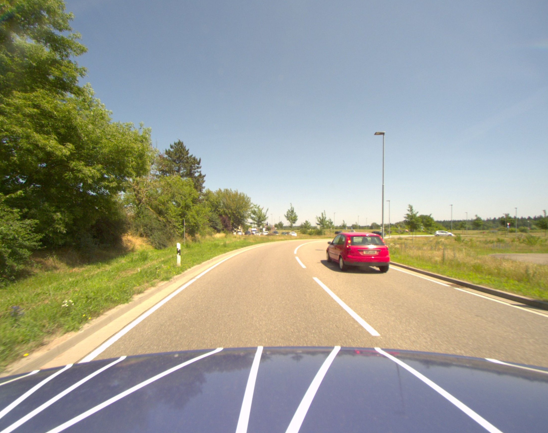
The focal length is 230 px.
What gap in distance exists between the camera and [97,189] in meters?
8.72

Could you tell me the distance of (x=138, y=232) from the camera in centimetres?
1685

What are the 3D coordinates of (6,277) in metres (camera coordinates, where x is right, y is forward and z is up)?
(-7.93, 6.15, -1.80)

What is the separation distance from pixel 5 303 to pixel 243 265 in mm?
7599

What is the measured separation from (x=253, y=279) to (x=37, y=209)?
8.68m

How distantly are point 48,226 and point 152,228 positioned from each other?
917 cm

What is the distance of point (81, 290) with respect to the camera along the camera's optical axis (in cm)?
578

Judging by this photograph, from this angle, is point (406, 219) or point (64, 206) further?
point (406, 219)

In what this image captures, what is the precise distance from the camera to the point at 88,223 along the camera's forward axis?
1046 cm

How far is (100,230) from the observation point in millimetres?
11878

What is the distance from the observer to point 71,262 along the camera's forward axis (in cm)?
942

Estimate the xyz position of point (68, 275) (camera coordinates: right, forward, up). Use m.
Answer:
(-7.70, 7.90, -2.19)

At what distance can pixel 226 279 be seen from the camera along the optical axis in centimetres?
753

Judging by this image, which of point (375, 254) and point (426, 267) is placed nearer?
point (375, 254)

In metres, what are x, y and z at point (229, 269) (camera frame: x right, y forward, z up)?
(-1.94, 9.54, -2.30)

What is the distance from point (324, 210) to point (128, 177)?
55707 mm

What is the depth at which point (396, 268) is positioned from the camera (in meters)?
6.86

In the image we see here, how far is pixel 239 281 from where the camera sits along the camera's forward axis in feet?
24.0

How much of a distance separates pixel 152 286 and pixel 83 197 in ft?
23.0

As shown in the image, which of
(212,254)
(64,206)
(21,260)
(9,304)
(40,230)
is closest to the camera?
(9,304)

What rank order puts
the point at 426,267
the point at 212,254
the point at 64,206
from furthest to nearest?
the point at 212,254 > the point at 426,267 > the point at 64,206

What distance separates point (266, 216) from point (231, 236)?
27.9 feet

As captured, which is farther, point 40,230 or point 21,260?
point 40,230
